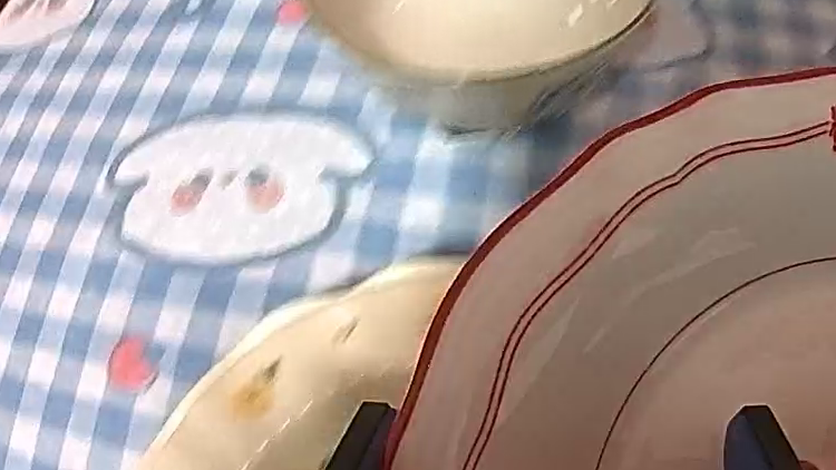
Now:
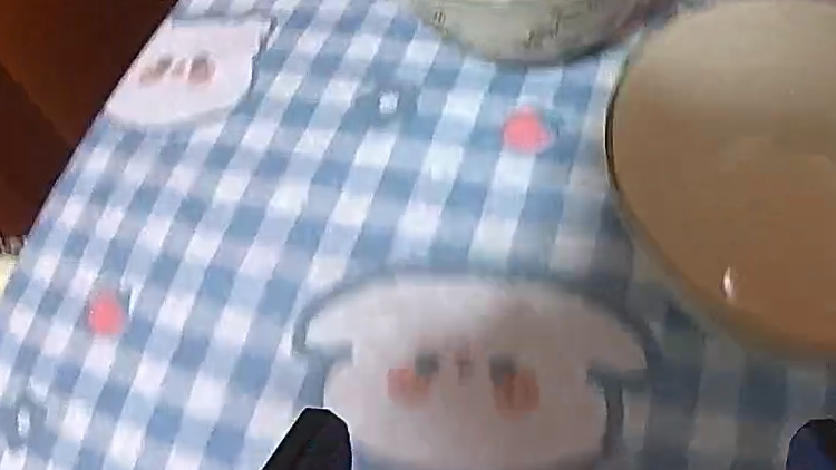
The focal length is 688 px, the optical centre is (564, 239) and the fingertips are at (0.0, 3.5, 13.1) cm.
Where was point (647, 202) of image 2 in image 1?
[336, 10]
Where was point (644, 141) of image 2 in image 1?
out of view
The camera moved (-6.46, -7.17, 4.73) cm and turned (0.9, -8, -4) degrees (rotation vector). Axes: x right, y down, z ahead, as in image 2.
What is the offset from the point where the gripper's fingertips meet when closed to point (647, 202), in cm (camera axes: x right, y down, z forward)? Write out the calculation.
Match in image 1: (336, 10)
Lens distortion: too large to triangulate
Estimated depth ~ 18.6 cm
Right of the camera = (x - centre x) * depth / focal length = (647 - 564) * 18.6 / 688 = 2.2 cm
Down from the camera = (y - centre y) * depth / focal length = (202 - 239) * 18.6 / 688 = -1.0 cm
From the fingertips = (right, down, depth) - fingertips = (2.2, -1.0, 18.6) - (0.0, 3.5, 13.1) = (2.2, -4.5, 5.5) cm
Would closing now pinch that exact spot? no
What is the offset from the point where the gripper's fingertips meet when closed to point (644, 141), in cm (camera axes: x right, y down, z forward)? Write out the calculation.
Match in image 1: out of view, so can't triangulate
Estimated depth ~ 19.4 cm
Right of the camera = (x - centre x) * depth / focal length = (644 - 564) * 19.4 / 688 = 2.3 cm
Down from the camera = (y - centre y) * depth / focal length = (141 - 239) * 19.4 / 688 = -2.8 cm
From the fingertips = (right, down, depth) - fingertips = (2.3, -2.8, 19.4) - (0.0, 3.5, 13.1) = (2.3, -6.3, 6.3) cm
Would closing now pinch that exact spot? no
